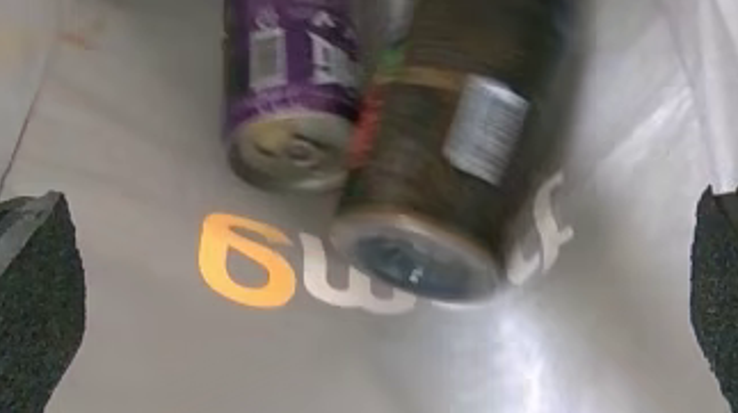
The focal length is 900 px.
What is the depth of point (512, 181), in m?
0.301
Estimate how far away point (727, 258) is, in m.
0.104
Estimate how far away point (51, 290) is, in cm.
10.6
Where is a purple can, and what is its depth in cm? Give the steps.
Position in the image: (291, 39)
Edge pixels: (225, 20), (353, 20)
Size in the image = 353 − 225 = 128 px
Real size ≈ 5.1 cm
Depth = focal length × real size ÷ size in the image = 900 × 5.1 ÷ 128 = 35.9 cm
